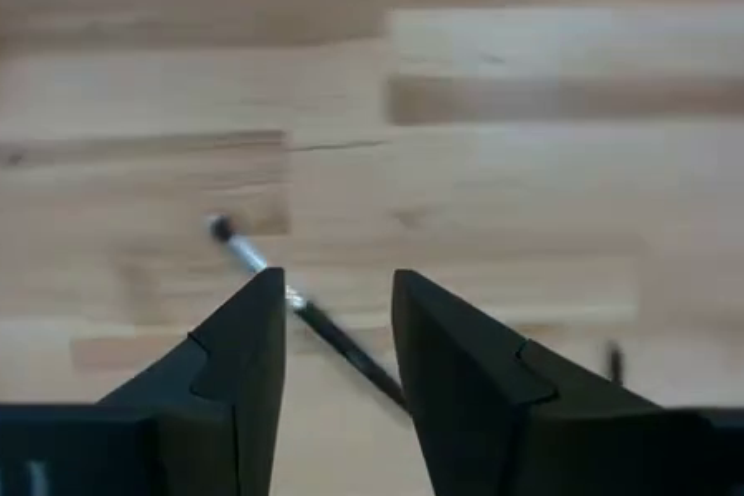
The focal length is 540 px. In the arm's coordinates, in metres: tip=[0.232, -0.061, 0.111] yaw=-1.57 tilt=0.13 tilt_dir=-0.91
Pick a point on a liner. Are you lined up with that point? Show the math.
Liner: pixel (302, 307)
Where the gripper would land: (293, 174)
Error right in the picture ≈ 0.004 m
Error up in the picture ≈ -0.061 m
Picture right, in the arm's axes = (cos(yaw), sin(yaw)) = (cos(-1.57), sin(-1.57)) = (0.001, -1.000)
Picture up, in the arm's axes = (-sin(yaw), cos(yaw)) = (1.000, 0.001)
Move = error right × picture right + error up × picture up = 0.004 × (0.001, -1.000) + (-0.061) × (1.000, 0.001) = (-0.061, -0.004) m
Target = tip + move = (0.232, -0.061) + (-0.061, -0.004) = (0.171, -0.065) m
Distance to move = √((-0.061)² + (-0.004)²) = 0.061 m
Lined up (within 0.02 m)? 0.061 ≥ 0.02, so no
